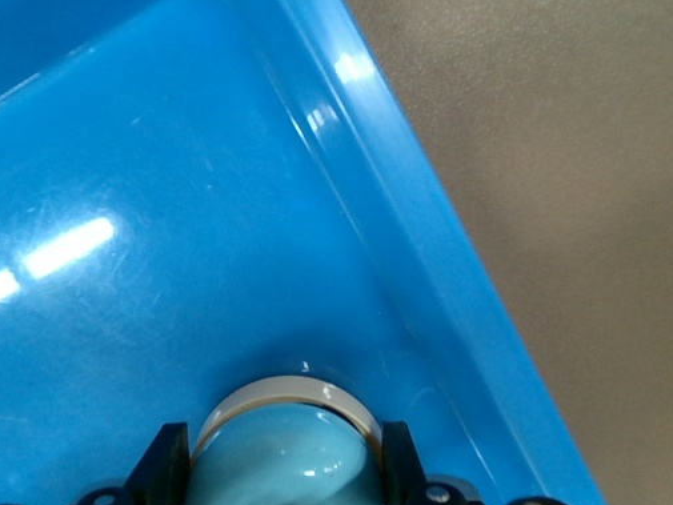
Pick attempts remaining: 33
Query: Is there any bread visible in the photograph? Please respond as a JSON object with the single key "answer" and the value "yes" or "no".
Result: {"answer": "no"}
Query: the point at <287, 481> further than 70mm from cam
Result: yes
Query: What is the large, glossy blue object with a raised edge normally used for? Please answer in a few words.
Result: Holding or carrying items
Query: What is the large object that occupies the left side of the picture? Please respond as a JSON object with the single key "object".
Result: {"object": "blue tray"}
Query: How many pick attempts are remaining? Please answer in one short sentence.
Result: There are 33 pick attempts remaining.
Query: farther from camera: pixel <252, 409> or pixel <587, 403>?
Result: pixel <587, 403>
Query: What is the depth value of pixel <104, 233>? (Unit: millimetres)
Result: 159
